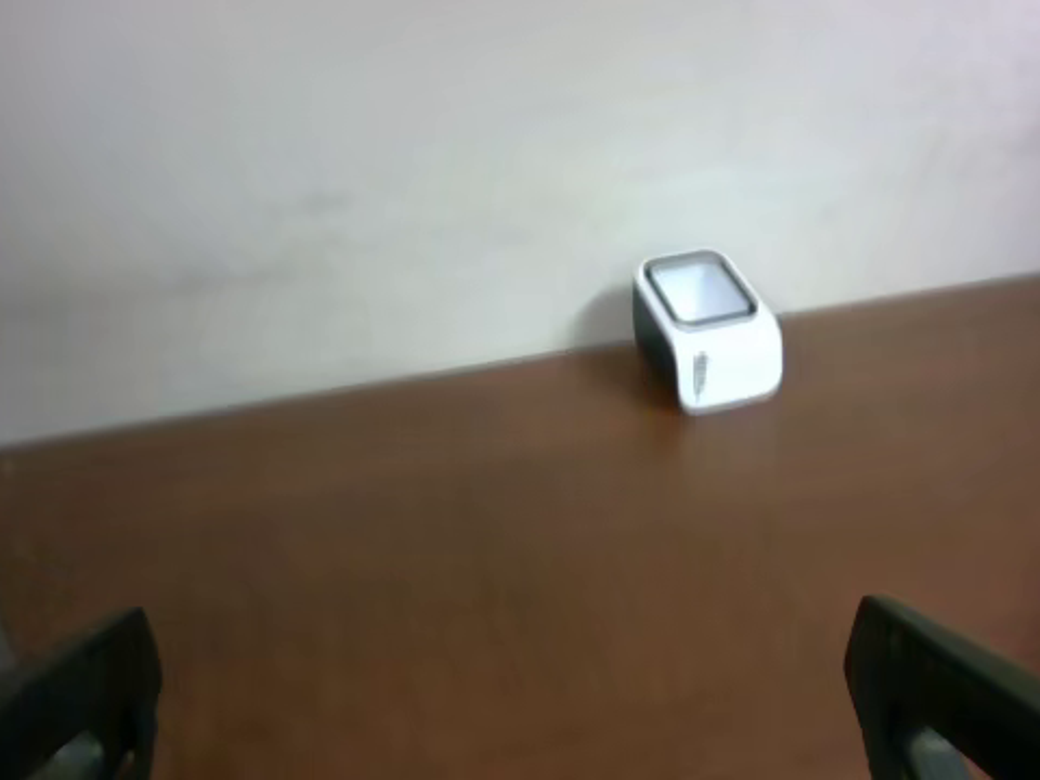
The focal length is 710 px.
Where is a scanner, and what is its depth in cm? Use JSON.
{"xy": [709, 332], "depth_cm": 54.6}
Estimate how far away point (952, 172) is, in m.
0.647
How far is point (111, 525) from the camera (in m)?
0.520
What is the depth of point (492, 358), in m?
0.672
